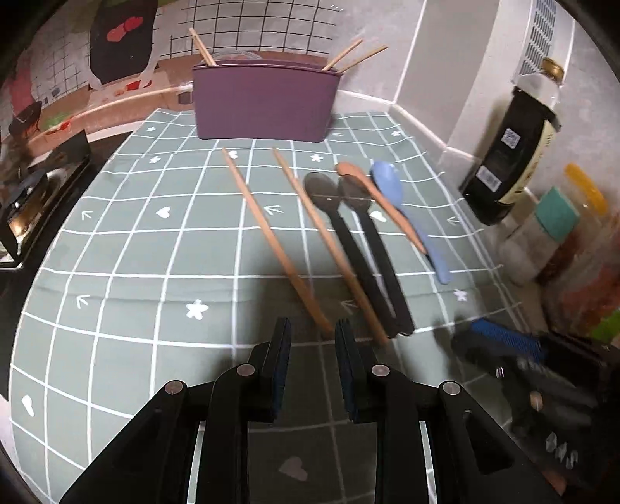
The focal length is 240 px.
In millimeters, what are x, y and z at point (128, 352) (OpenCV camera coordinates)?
(-110, 55, 105)

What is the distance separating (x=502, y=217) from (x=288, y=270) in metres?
0.319

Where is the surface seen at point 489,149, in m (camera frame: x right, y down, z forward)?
(0.228, -0.143, 0.214)

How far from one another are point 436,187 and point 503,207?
0.106 m

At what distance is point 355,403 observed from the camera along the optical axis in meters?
0.068

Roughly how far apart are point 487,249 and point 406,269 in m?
0.119

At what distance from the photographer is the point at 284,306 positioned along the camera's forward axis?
0.475 feet

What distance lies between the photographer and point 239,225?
0.182 meters

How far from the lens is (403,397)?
0.063 metres

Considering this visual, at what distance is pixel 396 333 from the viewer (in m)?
0.144

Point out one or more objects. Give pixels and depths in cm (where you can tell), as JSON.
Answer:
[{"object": "green grid mat", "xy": [127, 247], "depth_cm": 14.9}, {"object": "gas stove", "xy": [23, 208]}, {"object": "purple holder", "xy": [265, 102], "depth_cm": 24.3}, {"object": "blue spoon", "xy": [411, 217], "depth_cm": 21.7}, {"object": "tan wooden spoon", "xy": [381, 201], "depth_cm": 22.6}, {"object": "dark sauce bottle", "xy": [511, 154]}]

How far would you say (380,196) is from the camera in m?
0.229

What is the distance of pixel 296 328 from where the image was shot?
0.138 m

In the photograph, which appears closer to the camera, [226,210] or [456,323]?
[456,323]

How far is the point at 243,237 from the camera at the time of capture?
0.174 meters

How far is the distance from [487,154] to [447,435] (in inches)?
12.52

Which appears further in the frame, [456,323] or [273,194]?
[273,194]

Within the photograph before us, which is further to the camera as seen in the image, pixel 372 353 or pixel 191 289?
pixel 191 289
